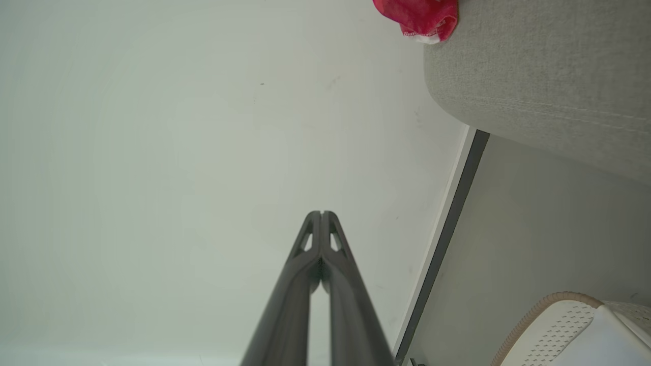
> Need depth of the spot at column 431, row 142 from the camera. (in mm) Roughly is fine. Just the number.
652
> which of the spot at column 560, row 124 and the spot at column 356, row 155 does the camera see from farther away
spot at column 356, row 155
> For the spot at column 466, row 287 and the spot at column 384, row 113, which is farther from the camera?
spot at column 466, row 287
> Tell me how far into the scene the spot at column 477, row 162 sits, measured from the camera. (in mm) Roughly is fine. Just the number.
678
